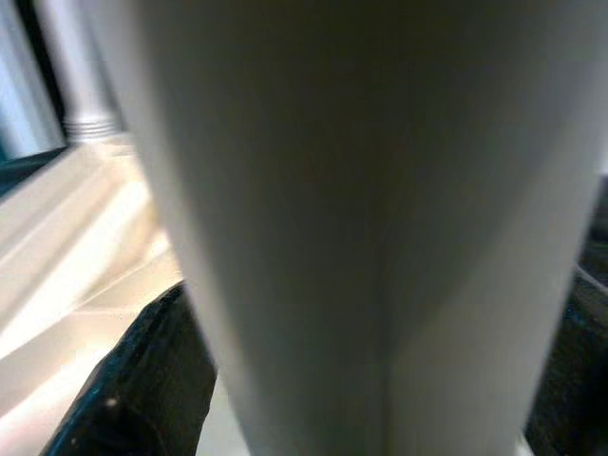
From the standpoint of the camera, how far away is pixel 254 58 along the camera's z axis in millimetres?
46

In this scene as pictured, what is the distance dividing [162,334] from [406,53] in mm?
57

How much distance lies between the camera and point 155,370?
6.2 centimetres

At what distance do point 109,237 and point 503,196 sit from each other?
0.931 feet

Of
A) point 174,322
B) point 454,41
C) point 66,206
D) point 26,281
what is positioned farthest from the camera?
point 66,206

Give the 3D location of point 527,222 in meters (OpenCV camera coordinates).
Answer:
(0.032, 0.000, 0.055)

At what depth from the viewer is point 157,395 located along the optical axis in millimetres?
61

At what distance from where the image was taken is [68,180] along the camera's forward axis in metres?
0.327

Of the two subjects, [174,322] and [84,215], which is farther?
[84,215]

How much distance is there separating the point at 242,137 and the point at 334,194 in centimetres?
1.4

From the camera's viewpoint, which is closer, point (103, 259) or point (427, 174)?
point (427, 174)

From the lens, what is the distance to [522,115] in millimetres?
50

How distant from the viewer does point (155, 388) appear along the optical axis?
2.42 inches

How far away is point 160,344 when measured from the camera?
64mm

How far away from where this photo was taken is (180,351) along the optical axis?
0.218 feet

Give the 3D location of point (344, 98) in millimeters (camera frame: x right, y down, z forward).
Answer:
(5, -14, 44)

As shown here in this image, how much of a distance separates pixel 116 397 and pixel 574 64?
0.082 m

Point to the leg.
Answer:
(313,229)
